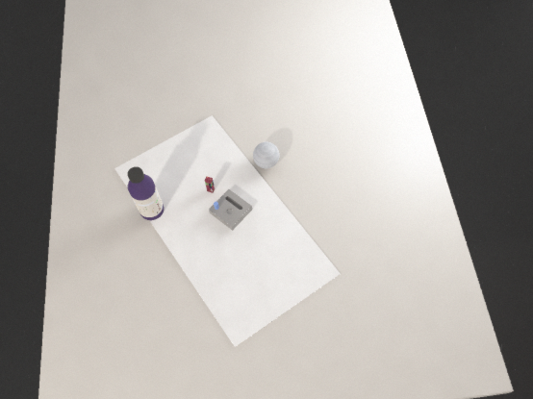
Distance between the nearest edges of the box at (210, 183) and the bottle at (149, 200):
100 millimeters
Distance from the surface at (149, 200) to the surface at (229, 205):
171 millimeters
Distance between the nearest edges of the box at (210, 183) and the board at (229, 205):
27 millimeters
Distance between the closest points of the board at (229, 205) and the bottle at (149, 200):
100 millimeters
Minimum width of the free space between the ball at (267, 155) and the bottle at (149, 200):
223 millimeters
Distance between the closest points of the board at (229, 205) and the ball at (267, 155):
85 millimeters
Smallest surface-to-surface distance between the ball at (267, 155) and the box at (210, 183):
106 millimeters
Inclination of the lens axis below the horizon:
61°
